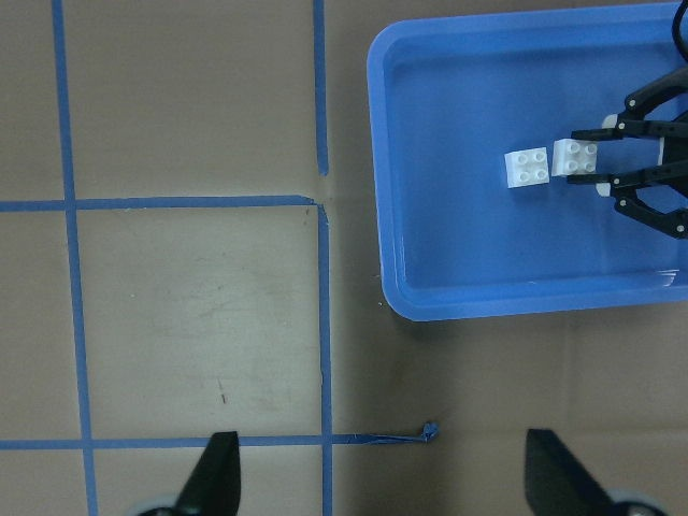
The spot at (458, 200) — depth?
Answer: 47.8 cm
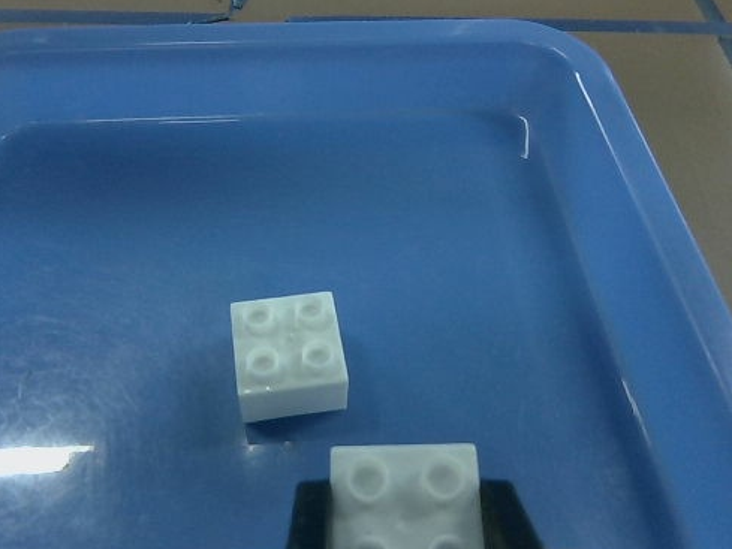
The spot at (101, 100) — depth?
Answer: 28.0 cm
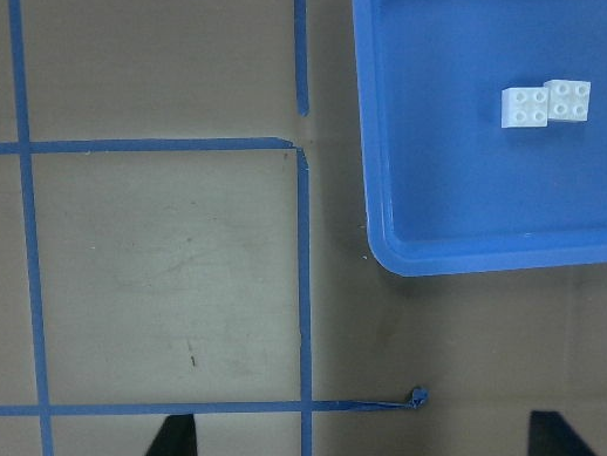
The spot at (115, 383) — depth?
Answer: 50.7 cm
